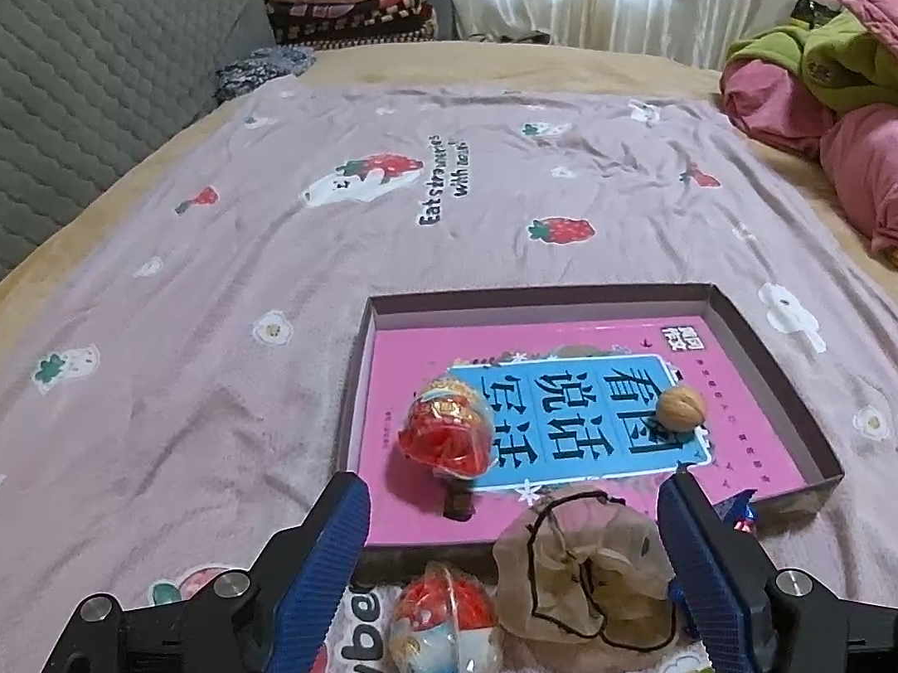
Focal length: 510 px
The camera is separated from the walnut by 13 inches.
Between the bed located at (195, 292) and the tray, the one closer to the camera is the tray.
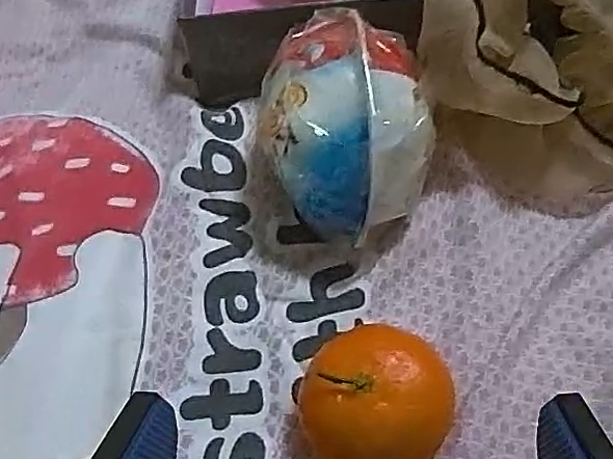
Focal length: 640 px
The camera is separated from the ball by 7 inches.
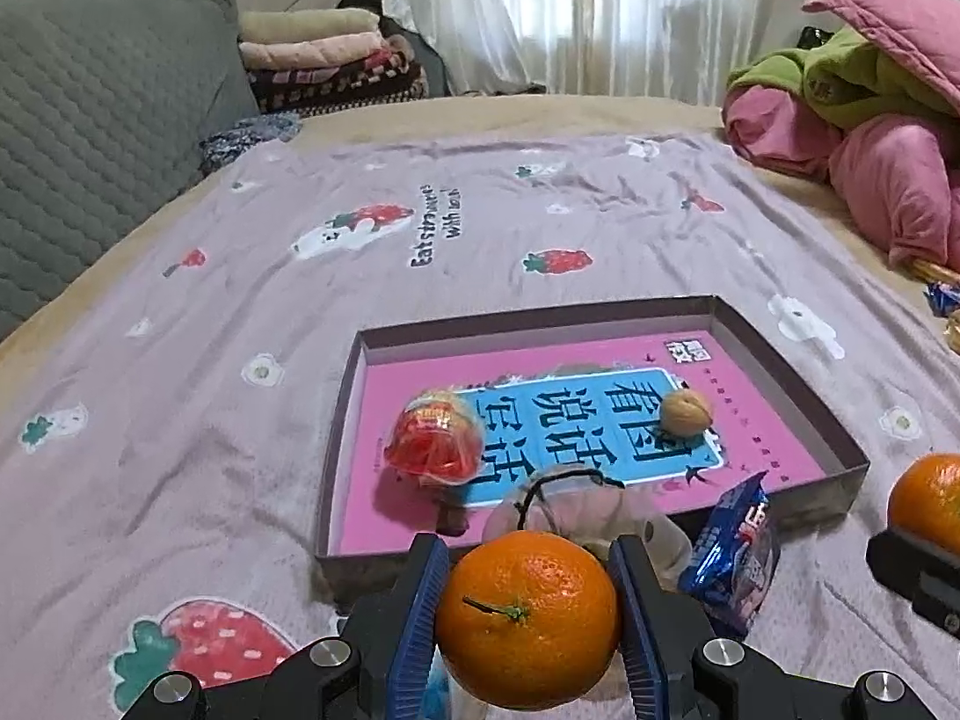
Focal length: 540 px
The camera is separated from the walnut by 13 inches.
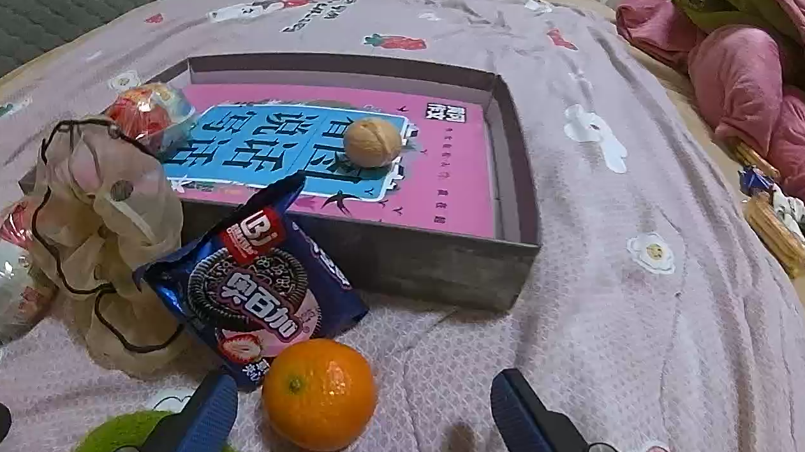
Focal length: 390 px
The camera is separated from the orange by 5 inches.
